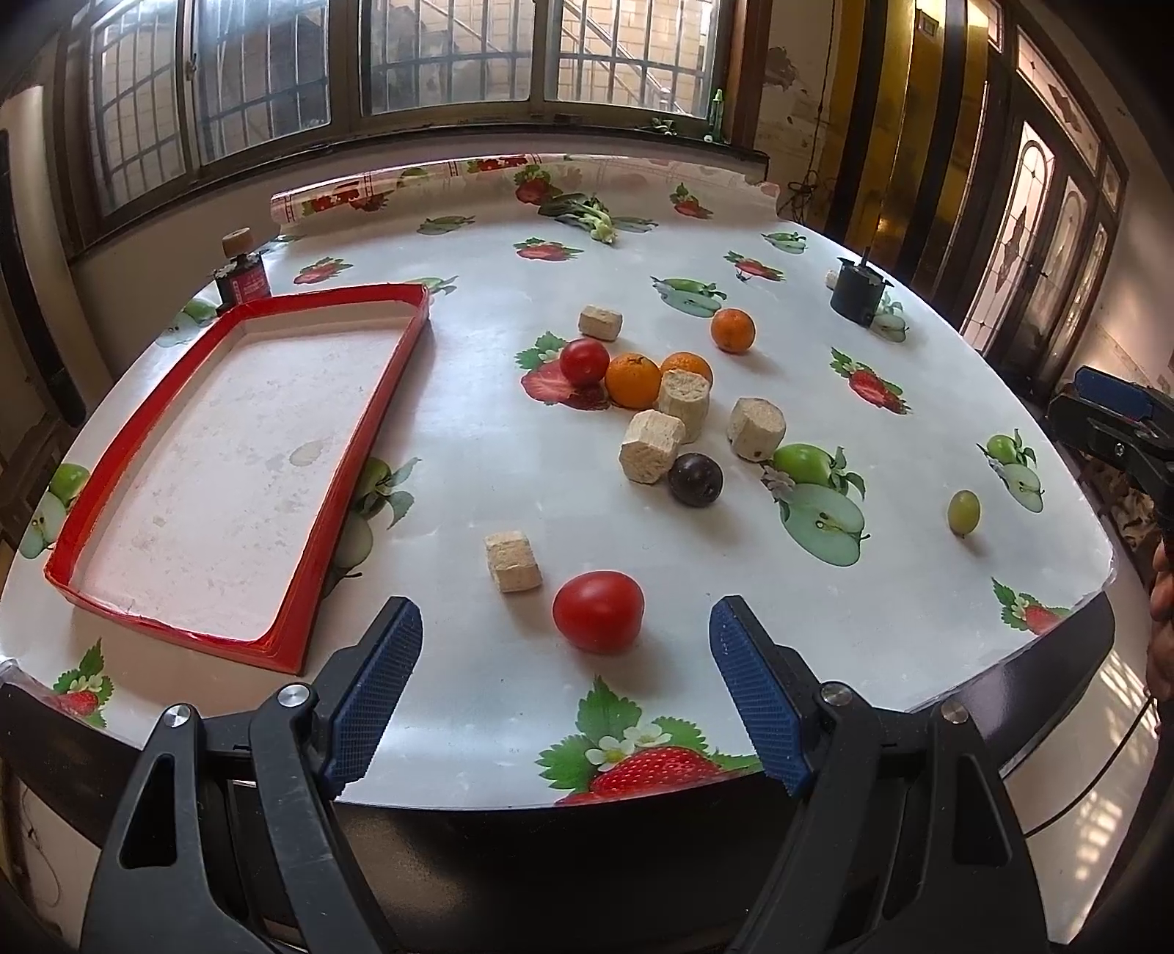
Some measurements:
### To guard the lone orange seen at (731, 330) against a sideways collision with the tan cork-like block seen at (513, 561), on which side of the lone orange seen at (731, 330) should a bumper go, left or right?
left

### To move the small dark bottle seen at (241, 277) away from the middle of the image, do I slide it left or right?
left

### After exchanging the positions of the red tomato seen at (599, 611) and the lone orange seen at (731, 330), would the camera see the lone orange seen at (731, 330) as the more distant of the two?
no

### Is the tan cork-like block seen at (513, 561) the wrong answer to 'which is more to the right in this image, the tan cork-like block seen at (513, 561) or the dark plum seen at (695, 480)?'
yes

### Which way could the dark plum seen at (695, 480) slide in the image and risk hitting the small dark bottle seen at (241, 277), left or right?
left

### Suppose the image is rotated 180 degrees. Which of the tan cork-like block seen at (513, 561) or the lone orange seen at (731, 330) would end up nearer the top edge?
the tan cork-like block

